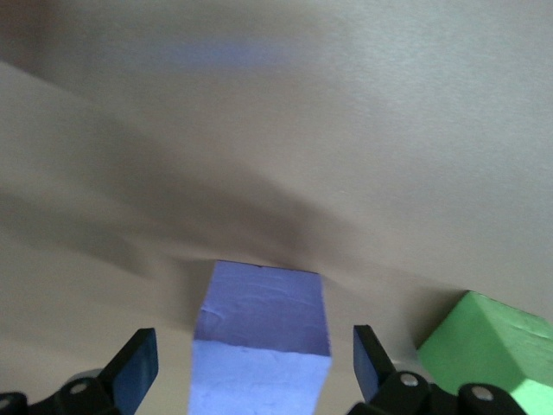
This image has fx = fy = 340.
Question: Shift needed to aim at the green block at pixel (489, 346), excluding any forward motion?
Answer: Move 11.7 cm right and 1.0 cm down to align with the green block at pixel (489, 346).

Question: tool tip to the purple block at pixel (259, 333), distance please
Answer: Close to 1.9 cm.

